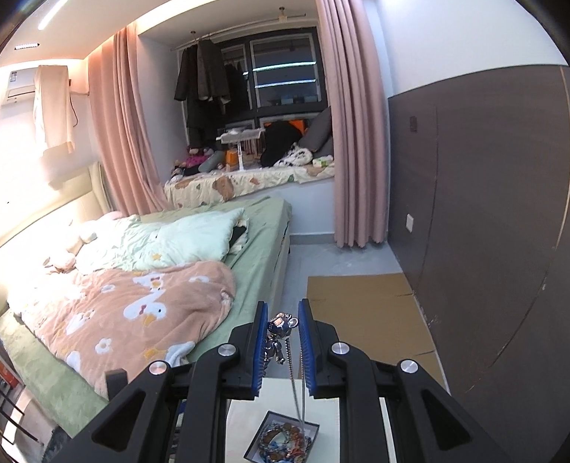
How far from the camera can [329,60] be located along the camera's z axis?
120.5 centimetres

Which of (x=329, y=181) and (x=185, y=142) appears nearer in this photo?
(x=329, y=181)

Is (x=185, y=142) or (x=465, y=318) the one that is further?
(x=185, y=142)

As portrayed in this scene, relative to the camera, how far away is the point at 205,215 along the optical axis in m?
1.180

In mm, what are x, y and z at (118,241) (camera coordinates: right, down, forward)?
(-1014, 45, 1126)

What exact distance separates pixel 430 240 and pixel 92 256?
1.954 metres

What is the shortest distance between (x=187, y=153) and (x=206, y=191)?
0.975 m

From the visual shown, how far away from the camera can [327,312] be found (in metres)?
1.235

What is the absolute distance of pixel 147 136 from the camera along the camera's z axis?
1.677 m

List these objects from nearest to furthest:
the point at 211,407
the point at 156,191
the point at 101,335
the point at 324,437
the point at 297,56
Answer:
1. the point at 211,407
2. the point at 324,437
3. the point at 101,335
4. the point at 156,191
5. the point at 297,56

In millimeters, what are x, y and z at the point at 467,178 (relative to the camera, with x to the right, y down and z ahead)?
(708, -224, 662)

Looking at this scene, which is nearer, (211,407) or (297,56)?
(211,407)

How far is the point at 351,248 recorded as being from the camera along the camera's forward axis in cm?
184.2

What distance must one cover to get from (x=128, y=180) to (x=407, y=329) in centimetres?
253.1

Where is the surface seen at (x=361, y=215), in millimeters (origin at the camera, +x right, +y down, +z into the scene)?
(573, -127, 1645)

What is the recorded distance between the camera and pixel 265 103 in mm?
2380

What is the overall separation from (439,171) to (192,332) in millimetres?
1202

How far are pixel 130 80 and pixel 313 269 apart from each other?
231.6 cm

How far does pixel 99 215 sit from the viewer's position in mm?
1862

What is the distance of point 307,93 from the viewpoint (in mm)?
2293

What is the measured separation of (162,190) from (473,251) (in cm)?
228.1

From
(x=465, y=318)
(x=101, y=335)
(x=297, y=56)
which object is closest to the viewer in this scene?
(x=101, y=335)

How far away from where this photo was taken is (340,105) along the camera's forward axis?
1.332 metres
